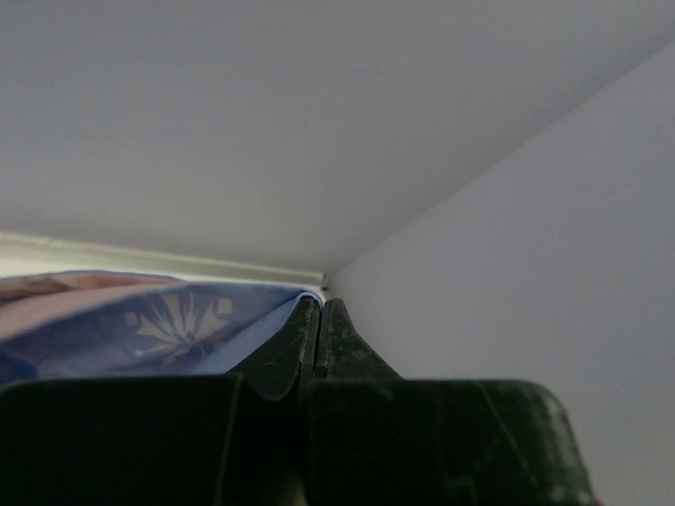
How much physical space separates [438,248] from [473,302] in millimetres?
121

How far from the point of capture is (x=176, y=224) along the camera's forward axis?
55.0 centimetres

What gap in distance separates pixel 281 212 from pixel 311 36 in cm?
28.4

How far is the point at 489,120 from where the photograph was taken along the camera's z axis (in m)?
0.605

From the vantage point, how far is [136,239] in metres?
0.546

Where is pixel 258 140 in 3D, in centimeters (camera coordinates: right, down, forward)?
(-9.4, -13.5, 47.2)

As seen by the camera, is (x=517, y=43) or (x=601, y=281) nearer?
(x=517, y=43)

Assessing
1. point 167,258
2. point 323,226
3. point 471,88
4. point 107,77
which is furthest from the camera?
point 323,226

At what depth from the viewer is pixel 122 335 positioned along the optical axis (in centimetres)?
23.0

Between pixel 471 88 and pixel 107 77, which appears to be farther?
pixel 471 88

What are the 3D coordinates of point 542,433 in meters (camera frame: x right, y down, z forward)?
(0.016, 0.014, 0.032)

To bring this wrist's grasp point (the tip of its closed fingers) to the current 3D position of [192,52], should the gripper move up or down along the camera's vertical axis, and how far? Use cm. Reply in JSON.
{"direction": "up", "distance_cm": 19.3}

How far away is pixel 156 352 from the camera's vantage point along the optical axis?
0.228 meters

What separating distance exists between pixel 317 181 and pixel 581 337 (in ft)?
1.542

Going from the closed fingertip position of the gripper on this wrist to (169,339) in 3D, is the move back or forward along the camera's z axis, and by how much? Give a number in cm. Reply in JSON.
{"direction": "forward", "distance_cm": 7.5}

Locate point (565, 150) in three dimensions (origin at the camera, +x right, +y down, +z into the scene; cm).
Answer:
(37.1, -17.9, 67.4)

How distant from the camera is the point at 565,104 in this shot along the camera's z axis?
0.647m

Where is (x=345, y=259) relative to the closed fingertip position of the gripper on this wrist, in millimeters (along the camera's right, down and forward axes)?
(16, -14, 713)

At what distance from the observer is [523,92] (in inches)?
22.65

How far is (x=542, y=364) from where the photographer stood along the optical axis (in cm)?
66.2

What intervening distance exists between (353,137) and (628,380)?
52.6 centimetres

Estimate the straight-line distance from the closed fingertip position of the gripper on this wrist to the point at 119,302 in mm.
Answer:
143

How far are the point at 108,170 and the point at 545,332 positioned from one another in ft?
2.158

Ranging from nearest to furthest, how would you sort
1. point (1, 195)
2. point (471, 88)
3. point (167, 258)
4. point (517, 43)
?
point (1, 195), point (517, 43), point (471, 88), point (167, 258)

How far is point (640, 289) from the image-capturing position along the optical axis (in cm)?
59.6

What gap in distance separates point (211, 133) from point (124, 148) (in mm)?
86

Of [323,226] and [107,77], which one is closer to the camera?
[107,77]
